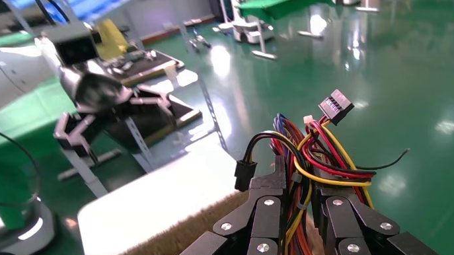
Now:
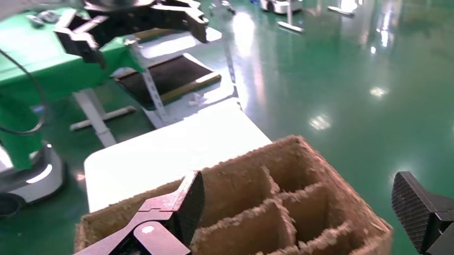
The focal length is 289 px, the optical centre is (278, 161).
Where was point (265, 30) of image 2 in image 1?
[241, 60]
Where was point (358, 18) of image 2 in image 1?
[328, 39]
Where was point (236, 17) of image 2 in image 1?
[212, 50]
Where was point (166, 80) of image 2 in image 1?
[148, 121]
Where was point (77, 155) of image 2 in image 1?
[68, 206]
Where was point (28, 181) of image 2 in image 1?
[19, 237]
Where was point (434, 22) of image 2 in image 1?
[399, 35]
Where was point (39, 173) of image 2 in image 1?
[31, 228]
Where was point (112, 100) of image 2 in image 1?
[97, 144]
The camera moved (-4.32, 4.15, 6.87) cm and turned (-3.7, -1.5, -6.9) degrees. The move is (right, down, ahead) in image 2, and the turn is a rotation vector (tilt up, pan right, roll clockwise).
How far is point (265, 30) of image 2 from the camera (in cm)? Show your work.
Match in image 1: (241, 60)
Lens distortion: small
Without the rotation = (241, 60) rotated by (3.7, 1.5, 6.9) degrees = (262, 35)
Disparity in y = 35 - 30 = 5 px, too small to triangulate
Depth: about 399.2 cm
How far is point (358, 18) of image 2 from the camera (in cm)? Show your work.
Match in image 1: (328, 39)
Lens distortion: small
Without the rotation = (328, 39) rotated by (3.7, 1.5, 6.9) degrees = (353, 23)
Disparity in x = 353 - 358 = -5 px, too small to triangulate
Depth: about 412.3 cm
